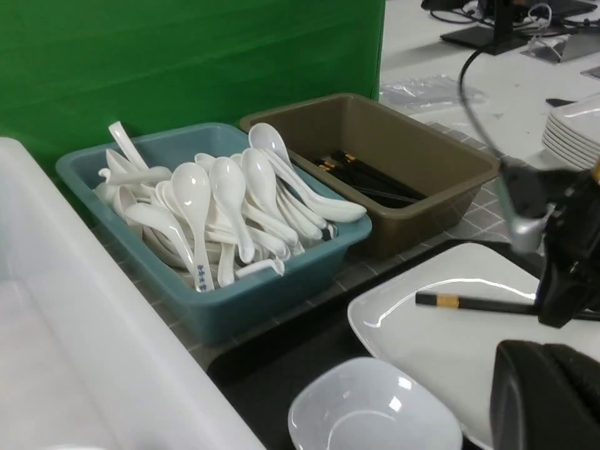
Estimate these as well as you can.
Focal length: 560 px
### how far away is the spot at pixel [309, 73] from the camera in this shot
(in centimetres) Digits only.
86.8

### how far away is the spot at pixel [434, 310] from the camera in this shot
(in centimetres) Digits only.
60.6

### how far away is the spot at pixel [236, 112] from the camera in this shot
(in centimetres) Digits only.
81.5

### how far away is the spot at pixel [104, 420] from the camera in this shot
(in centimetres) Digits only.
47.4

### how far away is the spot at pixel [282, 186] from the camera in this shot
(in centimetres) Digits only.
65.2

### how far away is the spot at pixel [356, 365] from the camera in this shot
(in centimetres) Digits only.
50.5

